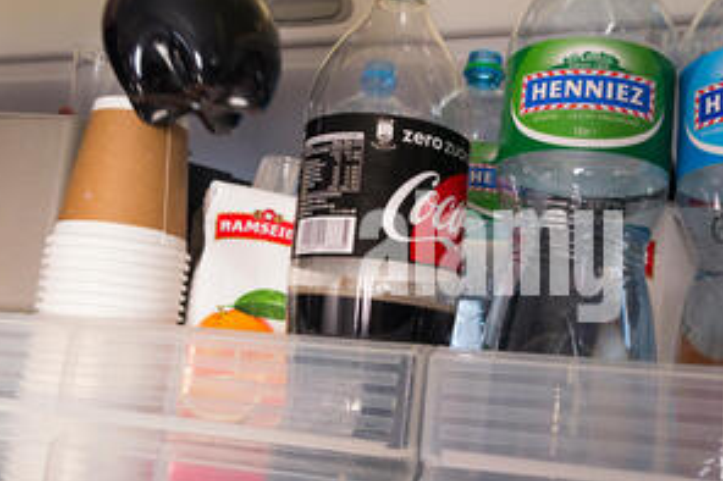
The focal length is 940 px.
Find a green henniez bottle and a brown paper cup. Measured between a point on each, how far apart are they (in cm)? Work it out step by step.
Green henniez bottle: at (584, 157), depth ≈ 49.7 cm
Brown paper cup: at (130, 172), depth ≈ 48.0 cm
Gap in the image plane ≈ 23.4 cm
Depth gap = 49.7 − 48.0 = 1.7 cm
Distance = √(gap in the image plane² + depth gap²) = √(23.4² + 1.7²) = 23.5 cm
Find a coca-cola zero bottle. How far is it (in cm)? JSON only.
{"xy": [382, 177], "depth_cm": 44.2}
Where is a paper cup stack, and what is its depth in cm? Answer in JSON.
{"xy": [118, 289], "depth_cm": 46.2}
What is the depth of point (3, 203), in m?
0.519
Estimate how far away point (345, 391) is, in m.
0.395
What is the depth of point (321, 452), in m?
0.399
